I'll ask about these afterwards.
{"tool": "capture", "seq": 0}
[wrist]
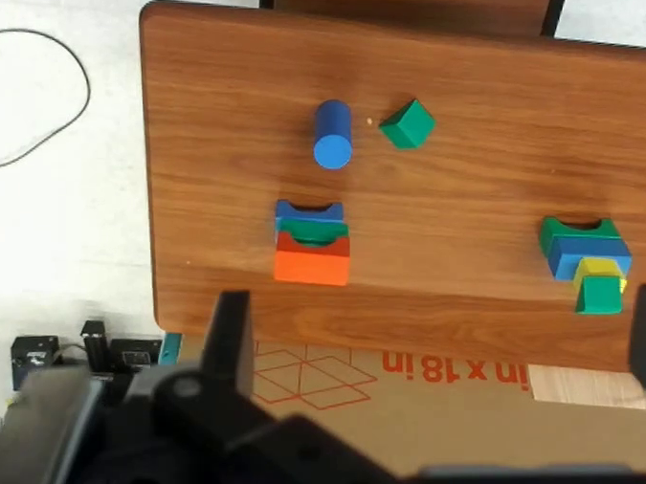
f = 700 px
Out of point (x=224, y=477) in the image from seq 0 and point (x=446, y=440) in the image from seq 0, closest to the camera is point (x=224, y=477) in the image from seq 0.
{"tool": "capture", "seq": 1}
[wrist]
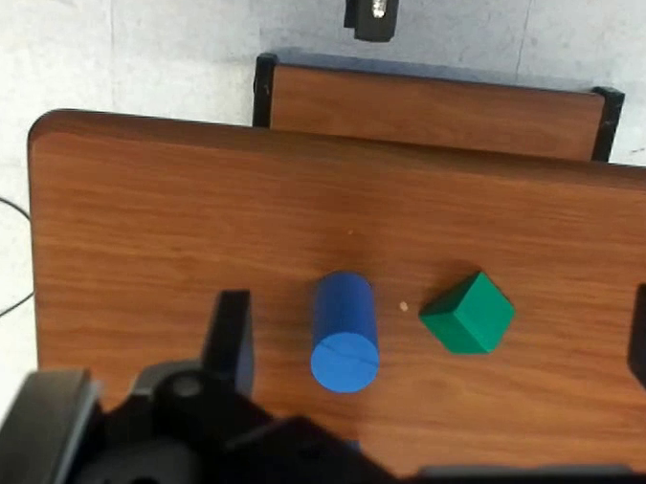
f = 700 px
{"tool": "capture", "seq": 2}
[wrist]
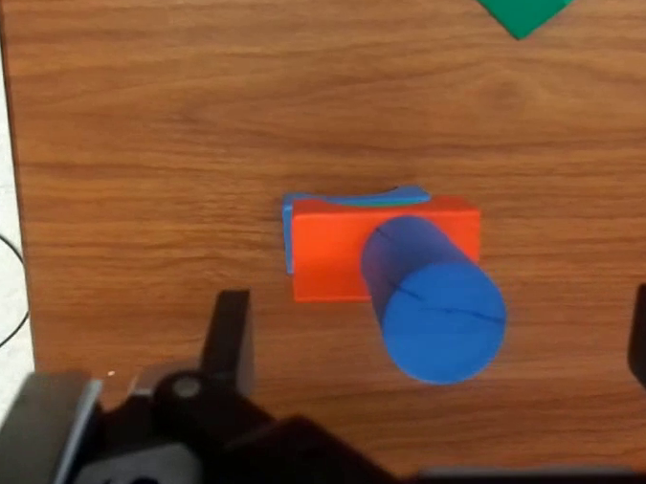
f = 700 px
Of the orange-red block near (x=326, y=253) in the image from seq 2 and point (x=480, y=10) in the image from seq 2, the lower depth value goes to the orange-red block near (x=326, y=253) in the image from seq 2.
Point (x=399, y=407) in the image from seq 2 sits thirteen inches from the camera.
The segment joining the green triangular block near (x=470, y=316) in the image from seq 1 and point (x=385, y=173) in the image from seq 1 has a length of three inches.
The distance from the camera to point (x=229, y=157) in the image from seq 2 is twelve inches.
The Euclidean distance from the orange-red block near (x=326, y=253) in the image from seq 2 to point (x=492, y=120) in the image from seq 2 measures five inches.
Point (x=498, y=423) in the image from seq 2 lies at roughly thirteen inches from the camera.
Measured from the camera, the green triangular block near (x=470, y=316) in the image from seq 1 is thirteen inches away.
